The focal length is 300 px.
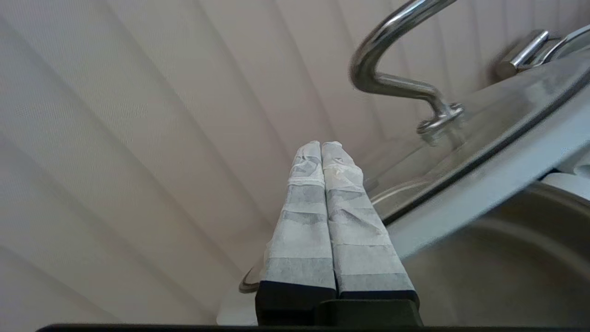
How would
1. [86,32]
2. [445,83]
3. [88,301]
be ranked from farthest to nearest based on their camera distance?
1. [445,83]
2. [88,301]
3. [86,32]

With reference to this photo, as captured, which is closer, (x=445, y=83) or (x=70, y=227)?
(x=70, y=227)

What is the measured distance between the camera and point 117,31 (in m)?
0.253

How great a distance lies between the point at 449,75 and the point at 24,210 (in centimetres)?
54.4

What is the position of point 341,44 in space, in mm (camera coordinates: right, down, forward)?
(53, -148, 351)

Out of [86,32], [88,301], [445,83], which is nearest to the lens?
[86,32]

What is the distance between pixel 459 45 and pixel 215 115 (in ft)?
1.203

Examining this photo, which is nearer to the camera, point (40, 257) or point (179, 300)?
point (40, 257)

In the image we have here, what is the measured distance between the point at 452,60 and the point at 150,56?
1.335 feet

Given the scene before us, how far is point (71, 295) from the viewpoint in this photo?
323mm

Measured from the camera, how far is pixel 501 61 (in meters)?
0.477

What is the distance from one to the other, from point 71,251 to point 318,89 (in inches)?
12.68

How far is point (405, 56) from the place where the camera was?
0.404 m

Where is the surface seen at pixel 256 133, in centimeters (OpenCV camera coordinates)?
(-4.7, -4.3, 35.0)

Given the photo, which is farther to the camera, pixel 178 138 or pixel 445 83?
pixel 445 83

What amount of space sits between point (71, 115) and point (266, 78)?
0.186 metres

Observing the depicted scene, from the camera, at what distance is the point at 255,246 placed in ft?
1.386

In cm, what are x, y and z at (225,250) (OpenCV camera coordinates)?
(-9.5, 10.7, 40.3)

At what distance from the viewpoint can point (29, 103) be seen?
0.244 metres

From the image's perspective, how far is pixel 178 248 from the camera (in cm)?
36.8

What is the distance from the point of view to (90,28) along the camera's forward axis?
0.803ft

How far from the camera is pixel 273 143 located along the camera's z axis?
0.364 metres

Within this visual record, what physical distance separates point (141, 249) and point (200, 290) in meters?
0.109
